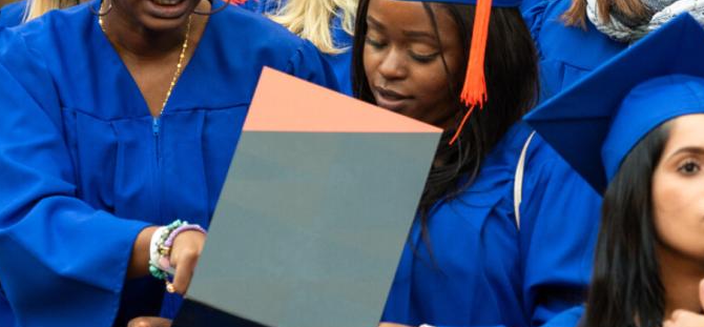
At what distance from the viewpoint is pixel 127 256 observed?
8.76 m

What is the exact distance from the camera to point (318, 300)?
8.02 m

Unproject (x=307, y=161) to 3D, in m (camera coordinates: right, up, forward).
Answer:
(-0.08, 0.00, 8.20)

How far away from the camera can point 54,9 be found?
397 inches

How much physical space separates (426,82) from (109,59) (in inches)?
27.7

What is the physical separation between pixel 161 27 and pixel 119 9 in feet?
0.44

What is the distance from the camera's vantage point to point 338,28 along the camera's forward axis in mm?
11077

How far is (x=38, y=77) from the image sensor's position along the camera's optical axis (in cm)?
936

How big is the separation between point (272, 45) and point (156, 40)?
0.97ft

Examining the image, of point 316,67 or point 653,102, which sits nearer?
point 653,102

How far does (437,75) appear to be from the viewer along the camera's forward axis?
9309mm

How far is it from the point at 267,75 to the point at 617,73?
2.19 feet

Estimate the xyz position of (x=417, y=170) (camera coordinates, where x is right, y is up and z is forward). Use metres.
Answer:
(0.12, -0.01, 8.21)

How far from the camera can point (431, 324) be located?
908 cm

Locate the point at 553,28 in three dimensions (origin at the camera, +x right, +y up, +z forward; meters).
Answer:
(0.49, 0.33, 10.71)

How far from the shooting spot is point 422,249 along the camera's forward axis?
9.12 metres

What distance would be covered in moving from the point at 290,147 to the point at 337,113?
134mm

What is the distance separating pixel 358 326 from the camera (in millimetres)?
7980

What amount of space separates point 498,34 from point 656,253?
1.52 metres

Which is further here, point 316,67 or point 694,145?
point 316,67
